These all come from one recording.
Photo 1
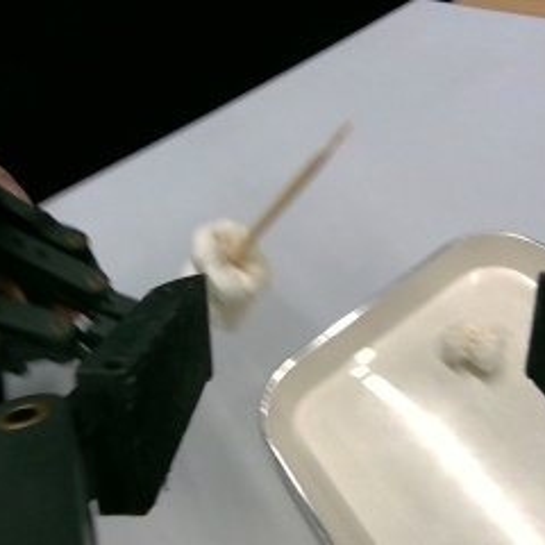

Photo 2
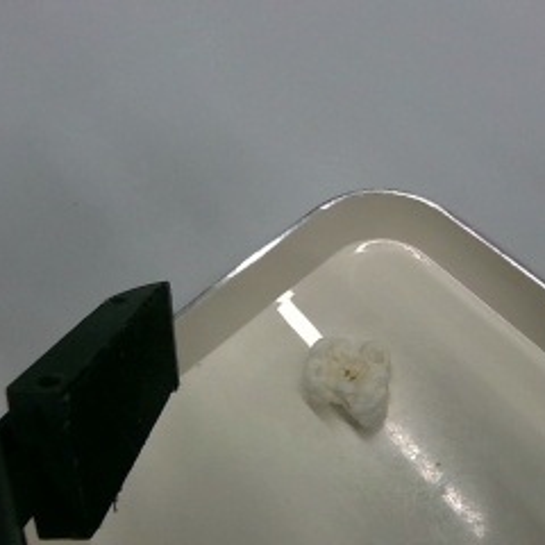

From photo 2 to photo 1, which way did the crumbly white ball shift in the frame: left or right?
right

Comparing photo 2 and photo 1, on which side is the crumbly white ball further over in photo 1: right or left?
right

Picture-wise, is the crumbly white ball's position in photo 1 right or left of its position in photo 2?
right

